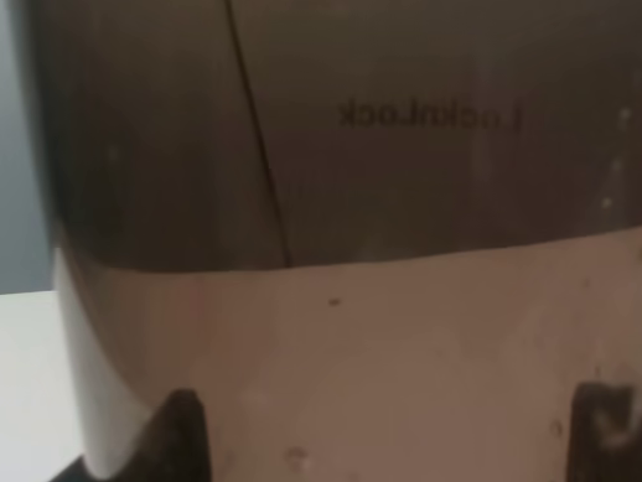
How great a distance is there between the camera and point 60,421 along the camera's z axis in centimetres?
25.2

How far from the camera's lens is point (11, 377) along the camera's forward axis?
27.5 centimetres

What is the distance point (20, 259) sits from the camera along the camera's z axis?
0.471 m

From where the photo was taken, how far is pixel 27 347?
0.287 m

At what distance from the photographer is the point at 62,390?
0.264 meters

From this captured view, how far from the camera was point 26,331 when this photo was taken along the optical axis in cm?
29.6

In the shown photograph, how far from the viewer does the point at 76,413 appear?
0.826ft
